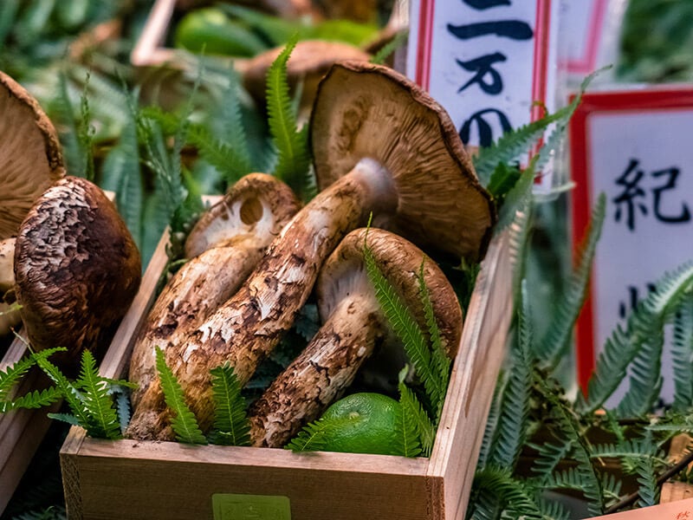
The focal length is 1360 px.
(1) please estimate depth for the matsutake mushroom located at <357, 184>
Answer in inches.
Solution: about 22.4in
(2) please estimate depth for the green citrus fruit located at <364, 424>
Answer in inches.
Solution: about 19.6in
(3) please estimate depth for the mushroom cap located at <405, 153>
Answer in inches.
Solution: about 22.0in
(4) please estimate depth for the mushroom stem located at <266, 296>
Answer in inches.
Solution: about 21.0in
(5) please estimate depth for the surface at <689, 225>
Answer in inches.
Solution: about 27.2in
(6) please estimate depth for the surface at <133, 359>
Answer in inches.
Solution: about 21.1in
